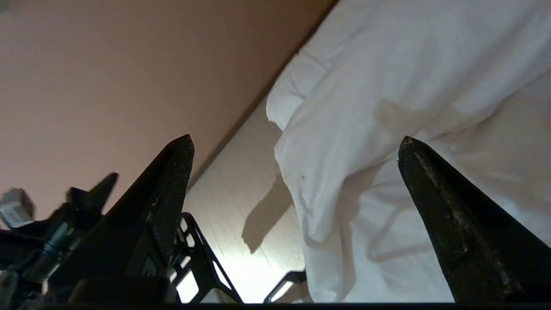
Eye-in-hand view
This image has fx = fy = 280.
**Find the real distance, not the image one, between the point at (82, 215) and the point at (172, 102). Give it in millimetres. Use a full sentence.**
Taking depth into account, the point at (82, 215) and the point at (172, 102) are 972 mm apart.

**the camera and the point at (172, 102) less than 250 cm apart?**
yes

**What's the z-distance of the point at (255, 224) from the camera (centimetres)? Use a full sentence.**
The z-distance from the camera to the point at (255, 224) is 137.7 cm.

